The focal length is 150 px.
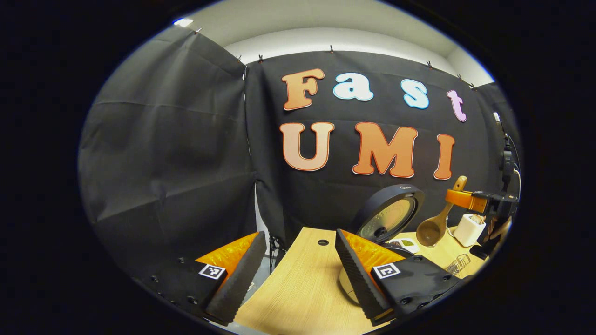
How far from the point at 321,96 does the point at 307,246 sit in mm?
935

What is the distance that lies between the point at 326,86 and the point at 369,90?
26.1 centimetres

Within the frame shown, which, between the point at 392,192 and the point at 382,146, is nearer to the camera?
the point at 392,192

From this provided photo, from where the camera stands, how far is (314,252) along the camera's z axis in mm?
602

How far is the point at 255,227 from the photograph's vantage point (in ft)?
3.436

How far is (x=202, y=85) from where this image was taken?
522 millimetres

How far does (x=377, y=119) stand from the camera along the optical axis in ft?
2.245

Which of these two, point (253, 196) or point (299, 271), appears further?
point (253, 196)

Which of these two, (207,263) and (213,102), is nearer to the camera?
(207,263)

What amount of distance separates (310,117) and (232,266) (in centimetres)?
84.5

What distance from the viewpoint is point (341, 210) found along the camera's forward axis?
83.9 cm

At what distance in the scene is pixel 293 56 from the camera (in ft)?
2.520

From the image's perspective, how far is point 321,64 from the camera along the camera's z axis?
28.45 inches

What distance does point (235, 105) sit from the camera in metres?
0.821

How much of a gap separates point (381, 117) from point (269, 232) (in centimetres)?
119.5

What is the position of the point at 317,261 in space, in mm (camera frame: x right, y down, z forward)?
(80, 455, 532)

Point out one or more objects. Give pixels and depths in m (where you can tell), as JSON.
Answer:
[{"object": "wooden spoon", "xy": [433, 228]}, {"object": "rice cooker", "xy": [390, 219], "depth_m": 0.349}]

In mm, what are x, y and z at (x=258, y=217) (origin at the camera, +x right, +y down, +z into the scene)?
(-313, 416, 1065)
